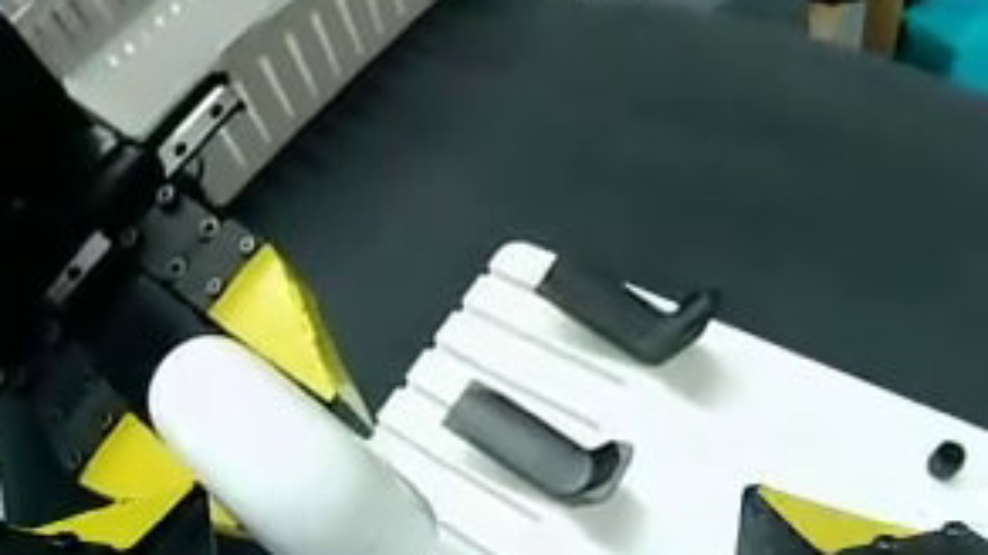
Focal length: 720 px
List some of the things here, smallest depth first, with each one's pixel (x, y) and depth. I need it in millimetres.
1. black handle: [485, 417]; 236 mm
2. black handle: [610, 309]; 254 mm

